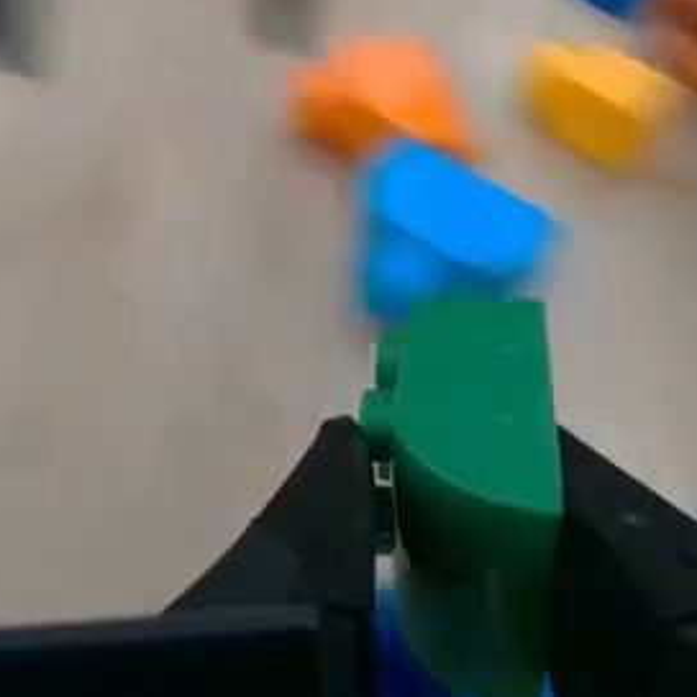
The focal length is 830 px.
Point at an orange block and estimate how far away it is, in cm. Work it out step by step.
Position in the image: (372, 96)
Opposite edges: (293, 98), (457, 98)
Size in pixels = 457 − 293 = 164 px
Real size ≈ 6.3 cm
Distance = focal length × real size / size in pixels = 830 × 6.3 / 164 = 31.9 cm
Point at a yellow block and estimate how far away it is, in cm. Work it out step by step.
Position in the image: (606, 98)
Opposite edges: (530, 67), (656, 130)
Size in pixels = √((656 − 530)² + (130 − 67)²) = 141 px
Real size ≈ 5.6 cm
Distance = focal length × real size / size in pixels = 830 × 5.6 / 141 = 33.0 cm
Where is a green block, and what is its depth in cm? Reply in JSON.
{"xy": [457, 416], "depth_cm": 9.8}
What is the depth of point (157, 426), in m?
0.254
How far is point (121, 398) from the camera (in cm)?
25.8
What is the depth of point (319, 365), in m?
0.272
